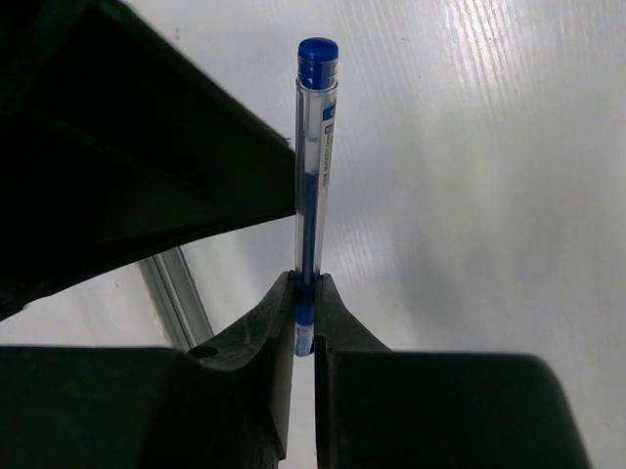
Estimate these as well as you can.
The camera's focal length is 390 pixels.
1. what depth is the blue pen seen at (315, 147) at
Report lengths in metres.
around 0.100 metres
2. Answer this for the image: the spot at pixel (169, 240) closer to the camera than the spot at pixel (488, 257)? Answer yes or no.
yes
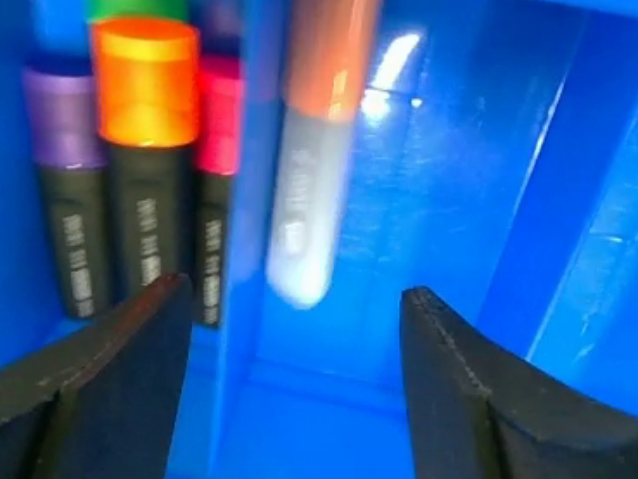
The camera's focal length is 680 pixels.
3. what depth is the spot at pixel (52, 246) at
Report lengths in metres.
around 0.245 metres
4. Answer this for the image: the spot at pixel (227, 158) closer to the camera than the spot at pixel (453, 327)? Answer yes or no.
no
